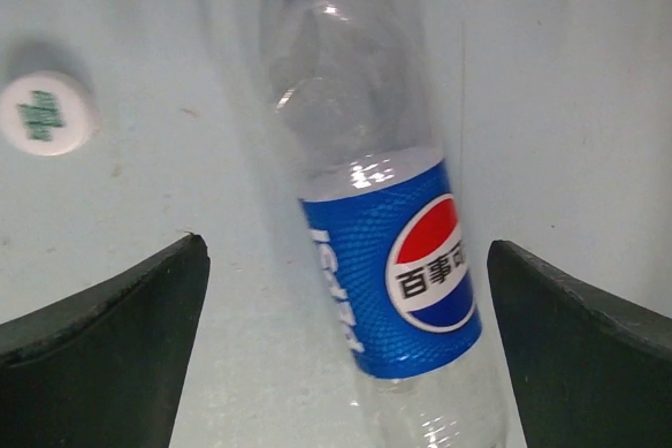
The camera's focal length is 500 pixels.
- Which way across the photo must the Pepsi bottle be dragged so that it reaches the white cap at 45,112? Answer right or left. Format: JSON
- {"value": "left"}
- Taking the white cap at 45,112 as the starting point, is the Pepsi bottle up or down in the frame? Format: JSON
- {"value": "down"}
